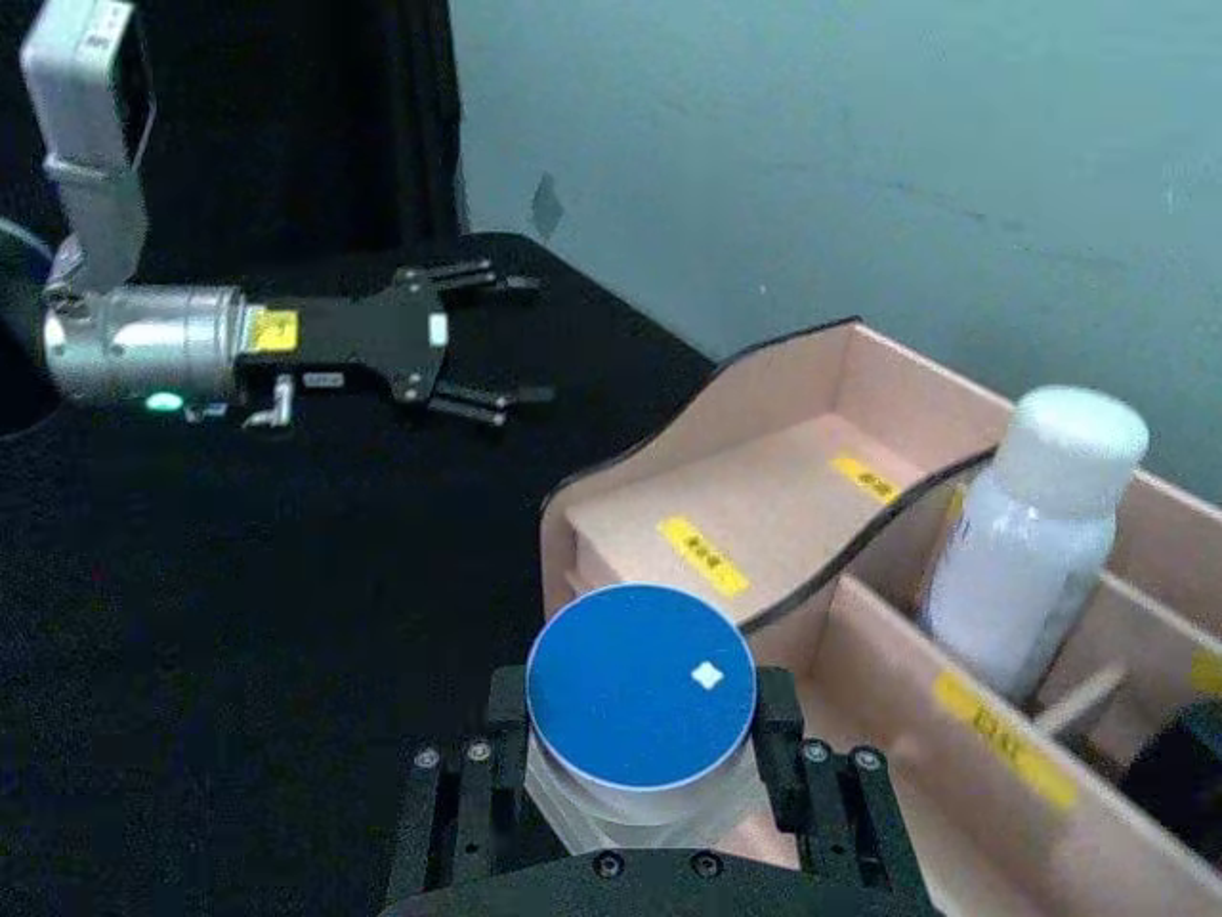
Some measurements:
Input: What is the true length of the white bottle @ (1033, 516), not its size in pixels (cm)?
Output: 9.8 cm
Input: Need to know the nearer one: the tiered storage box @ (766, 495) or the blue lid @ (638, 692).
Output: the blue lid
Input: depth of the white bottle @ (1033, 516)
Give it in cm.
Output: 22.3 cm
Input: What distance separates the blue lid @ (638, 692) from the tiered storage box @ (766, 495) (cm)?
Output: 21.7 cm
